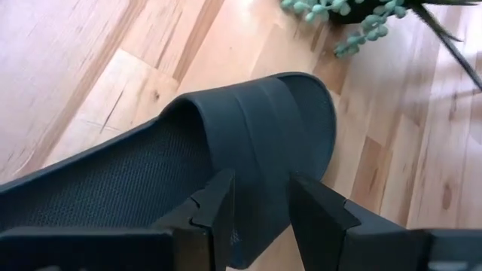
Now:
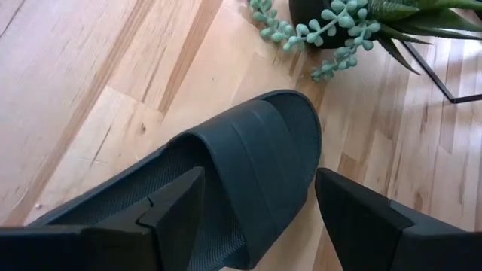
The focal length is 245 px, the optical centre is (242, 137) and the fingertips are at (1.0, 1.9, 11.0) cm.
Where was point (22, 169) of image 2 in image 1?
[28, 131]
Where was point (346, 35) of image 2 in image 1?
[376, 1]
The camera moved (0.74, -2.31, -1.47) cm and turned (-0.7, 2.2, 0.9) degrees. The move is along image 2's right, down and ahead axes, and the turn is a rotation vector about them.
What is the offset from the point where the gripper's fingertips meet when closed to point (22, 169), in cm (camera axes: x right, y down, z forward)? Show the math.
Match in image 1: (28, 131)
Lens distortion: small
Corrected for the turn = (28, 131) rotated by (0.7, -2.2, -0.9) degrees = (11, 131)
Shift in y = 131 − 169 = -38 px
Pixels from centre = 131 − 137 = -6 px
Depth = (focal length × move down − pixels from centre × move ahead) / shift = (245 × (-2.31) − (-6) × (-1.47)) / (-38) = (-565.95 − 8.82) / (-38) = -574.77 / (-38) = 15.1 cm
Right of the camera ≈ -13.8 cm
Down from the camera ≈ 2.0 cm
Offset = (right, down, depth) − fingertips = (-13.8, 2.0, 15.1) − (1.0, 1.9, 11.0) = (-14.8, 0.1, 4.1) cm
Between the fingers? no
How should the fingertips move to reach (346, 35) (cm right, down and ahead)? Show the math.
Match in image 1: (376, 1)
Lens distortion: small
Corrected for the turn = (376, 1) rotated by (0.7, -2.2, -0.9) degrees = (363, -2)
Shift in y = -2 − 35 = -37 px
Pixels from centre = -2 − 137 = -139 px
Depth = (focal length × move down − pixels from centre × move ahead) / shift = (245 × (-2.31) − (-139) × (-1.47)) / (-37) = (-565.95 − 204.33) / (-37) = -770.28 / (-37) = 20.8 cm
Right of the camera ≈ 8.9 cm
Down from the camera ≈ -8.8 cm
Offset = (right, down, depth) − fingertips = (8.9, -8.8, 20.8) − (1.0, 1.9, 11.0) = (7.9, -10.7, 9.8) cm
Between the fingers? no
